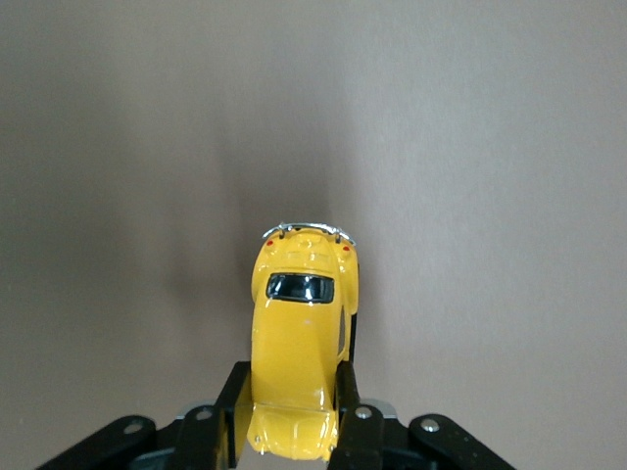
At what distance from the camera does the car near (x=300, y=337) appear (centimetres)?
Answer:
14.2 cm
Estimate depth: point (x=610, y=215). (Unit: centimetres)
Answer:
20.1 cm
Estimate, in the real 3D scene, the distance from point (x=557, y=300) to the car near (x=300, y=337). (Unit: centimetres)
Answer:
15.7 cm
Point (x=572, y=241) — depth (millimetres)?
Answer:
205 mm
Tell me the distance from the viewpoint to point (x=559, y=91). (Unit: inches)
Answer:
7.6 in
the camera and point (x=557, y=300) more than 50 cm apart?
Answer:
Nope
